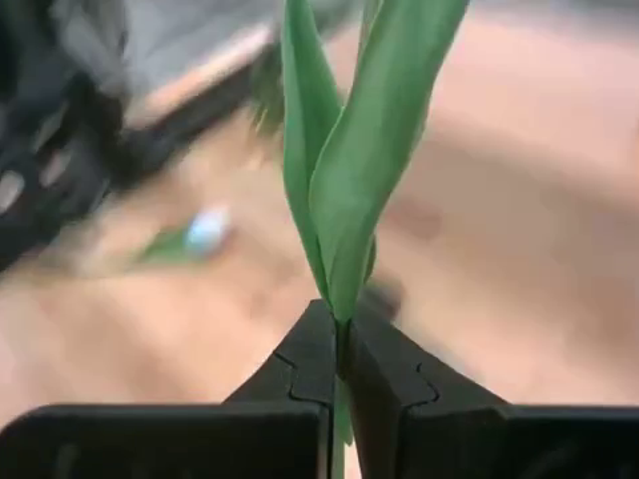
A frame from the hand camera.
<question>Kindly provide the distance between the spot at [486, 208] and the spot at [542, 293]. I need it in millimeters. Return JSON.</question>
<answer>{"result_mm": 112}</answer>
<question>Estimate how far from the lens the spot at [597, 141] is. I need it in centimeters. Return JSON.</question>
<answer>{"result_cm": 31.9}</answer>
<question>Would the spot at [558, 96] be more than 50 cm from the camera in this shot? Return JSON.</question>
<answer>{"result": false}</answer>
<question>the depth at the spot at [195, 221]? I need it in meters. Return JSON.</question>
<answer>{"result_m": 0.477}</answer>
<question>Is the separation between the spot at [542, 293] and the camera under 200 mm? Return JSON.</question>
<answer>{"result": false}</answer>
